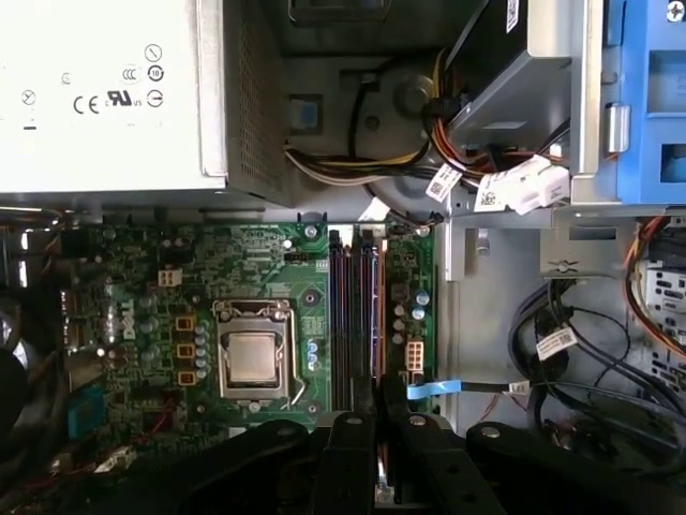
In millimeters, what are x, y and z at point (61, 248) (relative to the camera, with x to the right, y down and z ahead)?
(-168, -8, 250)

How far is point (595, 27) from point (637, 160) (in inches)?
1.57

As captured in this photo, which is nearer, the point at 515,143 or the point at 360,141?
the point at 515,143

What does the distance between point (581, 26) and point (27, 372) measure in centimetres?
27.1

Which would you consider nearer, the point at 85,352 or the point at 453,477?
the point at 453,477

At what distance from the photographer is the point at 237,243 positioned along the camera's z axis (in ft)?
0.907

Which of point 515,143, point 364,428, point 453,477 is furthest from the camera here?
point 515,143

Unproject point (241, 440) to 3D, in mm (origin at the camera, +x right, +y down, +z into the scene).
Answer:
(-24, 42, 100)

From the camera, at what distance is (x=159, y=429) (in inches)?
11.31

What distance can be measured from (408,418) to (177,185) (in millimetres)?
100

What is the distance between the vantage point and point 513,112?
18.8cm

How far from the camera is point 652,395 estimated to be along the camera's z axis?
270 mm

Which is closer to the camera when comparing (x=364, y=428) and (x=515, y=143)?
(x=364, y=428)

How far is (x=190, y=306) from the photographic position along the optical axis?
0.917 ft

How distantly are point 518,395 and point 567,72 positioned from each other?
0.651 feet

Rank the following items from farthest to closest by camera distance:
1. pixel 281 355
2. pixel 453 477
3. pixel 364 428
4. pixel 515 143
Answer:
pixel 281 355
pixel 515 143
pixel 364 428
pixel 453 477

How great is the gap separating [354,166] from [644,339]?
230mm

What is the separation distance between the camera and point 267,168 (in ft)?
0.653

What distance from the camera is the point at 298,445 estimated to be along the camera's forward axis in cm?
10.3

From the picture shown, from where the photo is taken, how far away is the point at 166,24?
0.417 feet

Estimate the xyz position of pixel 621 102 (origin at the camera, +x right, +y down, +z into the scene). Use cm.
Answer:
(8.2, -4.7, 12.4)

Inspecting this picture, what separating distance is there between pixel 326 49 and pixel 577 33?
7.00 inches

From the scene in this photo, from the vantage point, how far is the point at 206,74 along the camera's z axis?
0.128m
